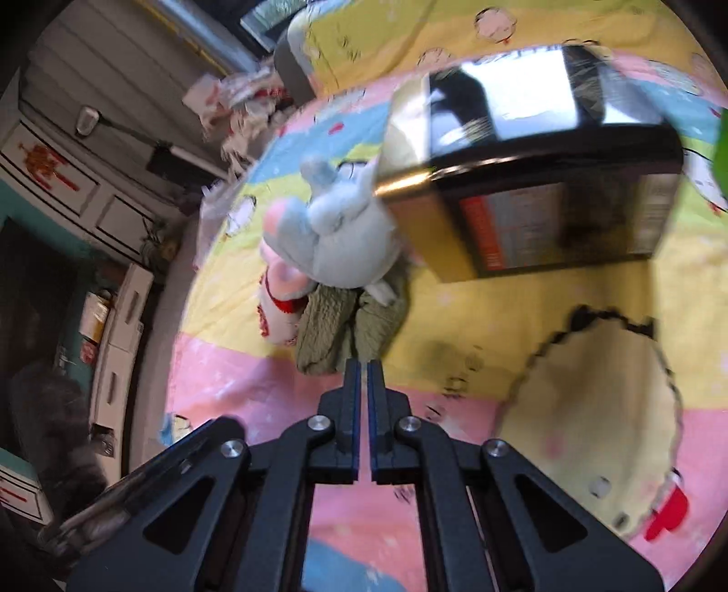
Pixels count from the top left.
(1) distance camera pixel (168, 115)
Measure in centimetres. Round it. Number only.
Solution: 90
(2) distance camera pixel (244, 78)
Measure in centimetres. Round it. Number only.
Solution: 48
(3) distance camera the bunched olive-green cloth at (345, 328)
Measure in centimetres. Round it. Number only.
Solution: 18
(4) distance camera pixel (444, 459)
Measure in centimetres. Round it. Number only.
Solution: 6
(5) distance camera pixel (138, 261)
Measure in centimetres. Round it. Number only.
Solution: 160
